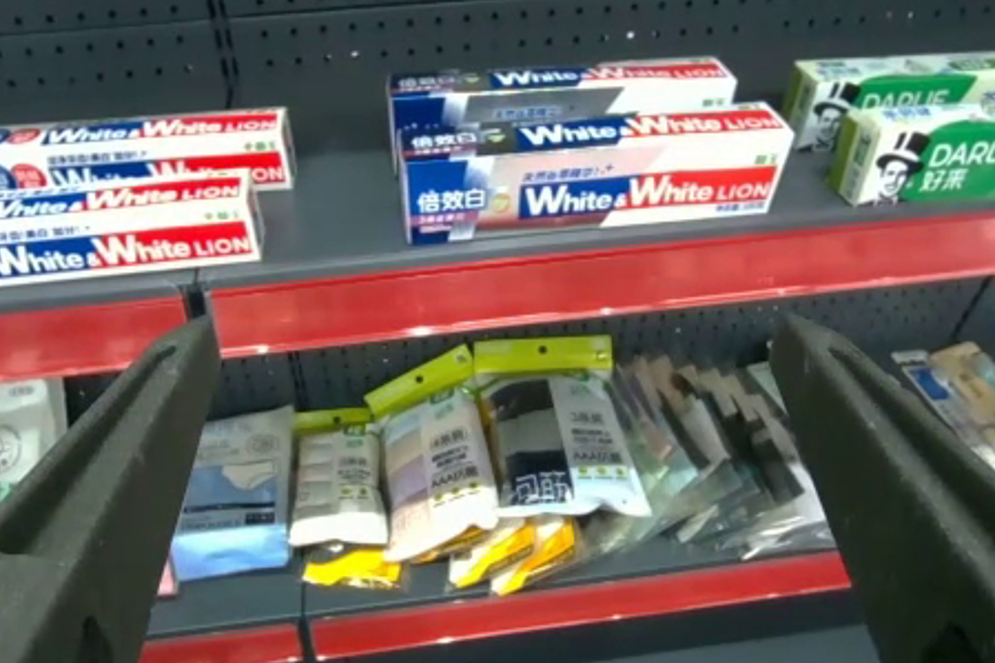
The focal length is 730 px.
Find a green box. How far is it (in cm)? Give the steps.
Position in the image: (951, 154)
Endpoints: (986, 105), (992, 198)
Apparent size = √((992 − 986)² + (198 − 105)²) = 93 px
Physical size ≈ 5.9 cm
Depth = focal length × physical size ÷ apparent size = 730 × 5.9 ÷ 93 = 46.3 cm
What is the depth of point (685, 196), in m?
0.441
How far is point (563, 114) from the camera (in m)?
0.476
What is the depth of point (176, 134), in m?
0.473
